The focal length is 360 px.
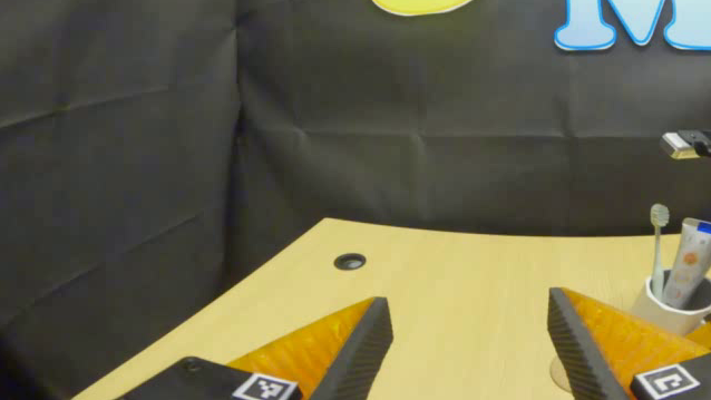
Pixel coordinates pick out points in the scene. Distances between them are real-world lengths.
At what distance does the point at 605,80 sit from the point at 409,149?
1.794 ft

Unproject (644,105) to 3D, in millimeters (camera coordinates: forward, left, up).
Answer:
(568, -639, 220)

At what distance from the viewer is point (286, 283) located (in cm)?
61.2

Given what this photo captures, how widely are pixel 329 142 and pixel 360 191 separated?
0.635ft

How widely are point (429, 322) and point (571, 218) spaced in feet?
1.73

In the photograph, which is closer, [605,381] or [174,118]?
[605,381]

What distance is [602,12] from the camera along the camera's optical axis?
556 mm

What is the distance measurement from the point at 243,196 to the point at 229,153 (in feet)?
0.63

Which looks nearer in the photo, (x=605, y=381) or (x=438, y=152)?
(x=605, y=381)

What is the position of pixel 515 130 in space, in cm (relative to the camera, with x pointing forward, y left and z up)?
(76.6, -38.0, 18.3)

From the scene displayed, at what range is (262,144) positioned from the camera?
4.047 feet

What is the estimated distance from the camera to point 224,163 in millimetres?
1230

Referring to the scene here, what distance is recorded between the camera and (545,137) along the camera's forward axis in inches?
28.74

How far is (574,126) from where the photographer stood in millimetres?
683

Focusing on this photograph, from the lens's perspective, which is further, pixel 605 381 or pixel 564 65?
pixel 564 65

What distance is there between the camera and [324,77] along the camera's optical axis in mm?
1017

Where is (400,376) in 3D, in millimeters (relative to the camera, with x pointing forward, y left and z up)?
(376, -34, -241)

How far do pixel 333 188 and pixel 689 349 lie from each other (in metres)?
1.07

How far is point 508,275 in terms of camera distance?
0.54 m

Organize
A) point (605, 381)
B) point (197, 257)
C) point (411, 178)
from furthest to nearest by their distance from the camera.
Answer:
point (197, 257) > point (411, 178) > point (605, 381)

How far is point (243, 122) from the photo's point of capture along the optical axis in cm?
126.4

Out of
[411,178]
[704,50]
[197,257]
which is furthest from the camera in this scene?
[197,257]

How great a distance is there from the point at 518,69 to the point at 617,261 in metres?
0.55
